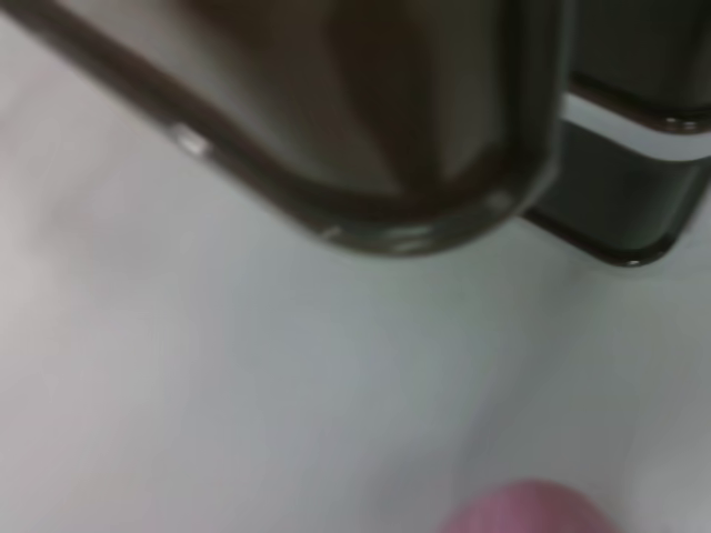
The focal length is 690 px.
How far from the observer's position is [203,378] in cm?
28.6

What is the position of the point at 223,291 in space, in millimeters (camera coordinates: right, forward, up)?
(-48, 292, -13)

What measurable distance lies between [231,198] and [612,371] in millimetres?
168

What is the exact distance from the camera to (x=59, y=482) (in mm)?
293

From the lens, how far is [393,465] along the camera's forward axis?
10.03 inches

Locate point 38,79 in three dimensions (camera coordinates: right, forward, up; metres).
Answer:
(-0.151, 0.352, 0.092)

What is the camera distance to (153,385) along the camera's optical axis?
29.2cm

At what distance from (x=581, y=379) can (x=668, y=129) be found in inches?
4.12

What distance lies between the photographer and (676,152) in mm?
174

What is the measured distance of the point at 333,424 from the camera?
0.264 meters

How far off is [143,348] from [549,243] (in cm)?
17.3

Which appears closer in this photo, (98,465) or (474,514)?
(474,514)

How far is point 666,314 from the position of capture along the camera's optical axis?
0.240m

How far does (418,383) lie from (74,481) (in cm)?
15.1

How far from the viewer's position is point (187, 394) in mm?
287

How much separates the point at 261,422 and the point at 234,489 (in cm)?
2.7

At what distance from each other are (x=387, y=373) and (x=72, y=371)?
0.142 meters

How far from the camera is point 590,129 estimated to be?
18.7 cm

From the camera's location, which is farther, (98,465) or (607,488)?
(98,465)

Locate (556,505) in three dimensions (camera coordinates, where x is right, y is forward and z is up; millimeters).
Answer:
(70, 224, -79)
